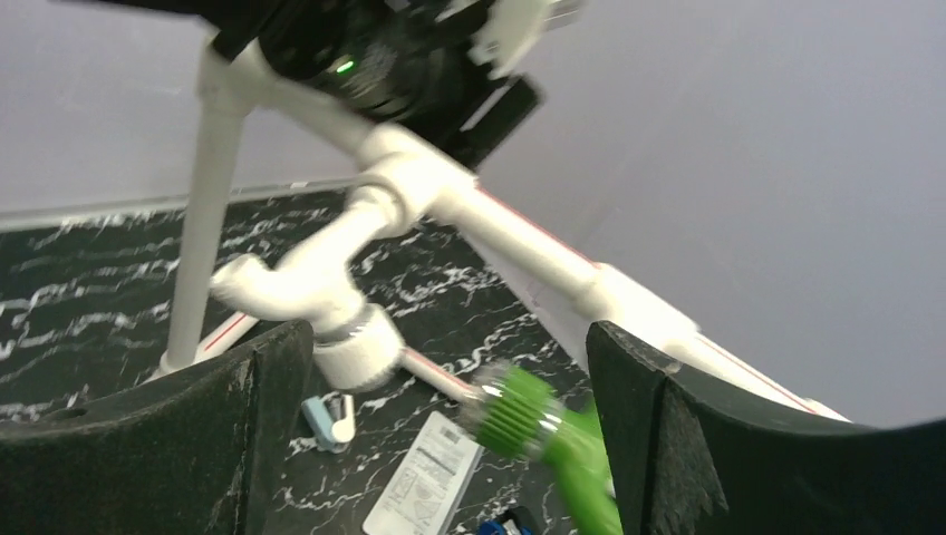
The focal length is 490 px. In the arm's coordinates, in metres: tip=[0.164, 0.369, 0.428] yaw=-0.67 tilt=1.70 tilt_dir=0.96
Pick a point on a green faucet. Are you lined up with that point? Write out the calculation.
Green faucet: at (548, 435)
Going straight down, the gripper lands: below the image
Gap right in the image ≈ 0.068 m
Gap up in the image ≈ 0.007 m
Image right, in the arm's axes = (cos(yaw), sin(yaw)) = (cos(-0.67), sin(-0.67)) = (0.784, -0.621)
Image up, in the arm's axes = (-sin(yaw), cos(yaw)) = (0.621, 0.784)
Move = gap right × image right + gap up × image up = 0.068 × (0.784, -0.621) + 0.007 × (0.621, 0.784) = (0.058, -0.037) m
Target = tip + move = (0.164, 0.369) + (0.058, -0.037) = (0.222, 0.332) m
Distance to move = √(0.058² + (-0.037)²) = 0.069 m
Lined up (within 0.02 m)? 0.069 ≥ 0.02, so no
